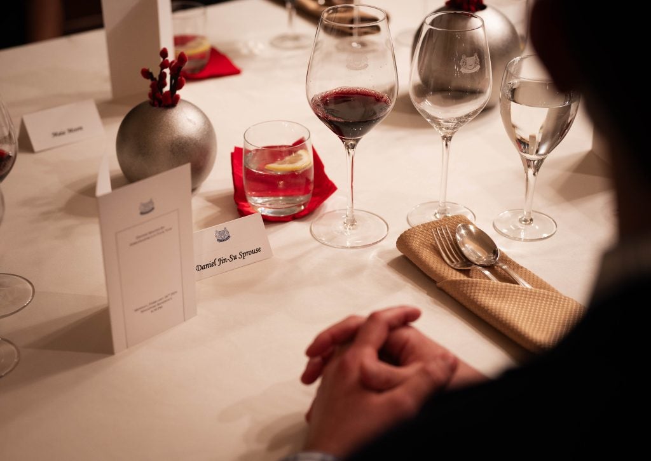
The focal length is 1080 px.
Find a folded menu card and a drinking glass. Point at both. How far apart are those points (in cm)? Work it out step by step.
Folded menu card: at (147, 253), depth ≈ 93.3 cm
Drinking glass: at (450, 89), depth ≈ 107.7 cm
Gap across the image ≈ 32.1 cm
Depth gap = 107.7 - 93.3 = 14.4 cm
Distance = √(gap across the image² + depth gap²) = √(32.1² + 14.4²) = 35.2 cm
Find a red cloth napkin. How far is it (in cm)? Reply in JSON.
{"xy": [313, 204], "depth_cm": 116.9}
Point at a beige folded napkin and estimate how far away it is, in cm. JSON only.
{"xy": [494, 297], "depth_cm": 98.9}
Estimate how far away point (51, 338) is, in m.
0.985
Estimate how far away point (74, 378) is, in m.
0.943
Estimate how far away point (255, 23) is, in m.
1.713
